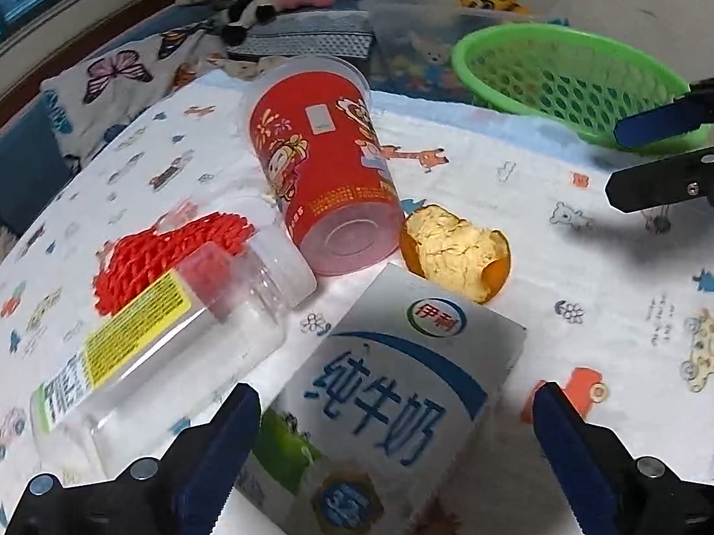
How far do you reckon the green basket near column 564, row 81 is from the white-blue milk carton near column 389, row 418, in cm? A rough figure will do. Spell it out.
Answer: Forty-nine centimetres
Measure the straight-line distance from the tipped red cup near column 324, row 172 to the orange peel near column 454, row 253. [cm] A rough figure will do. Spell it out.
Answer: Seven centimetres
how far away is the white-blue milk carton from the camera in this shot
[cm] A rough figure will do. Spell it out.
Answer: Thirteen centimetres
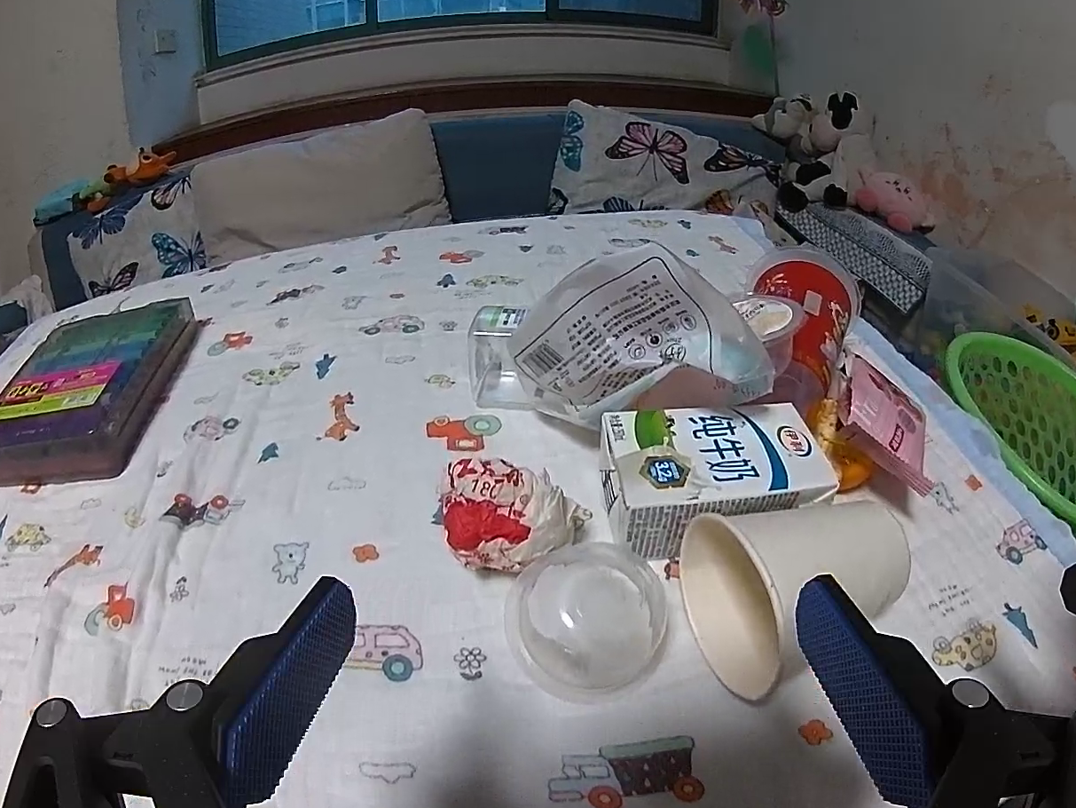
How far do you reckon the tipped white paper cup near column 786, row 588 is from the patterned tablecloth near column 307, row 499, in cm? A rough figure will do. Spell it out.
Answer: Twenty-four centimetres
Measure the straight-line distance from the milk carton near column 715, row 472 to the crumpled red-white wrapper near column 502, row 512. [cm] A rough figure will do. Spell it out.
Answer: Ten centimetres
how far away is the tipped white paper cup from the camera in this shot
[cm] A rough figure will do. Spell it out.
Answer: Seventeen centimetres
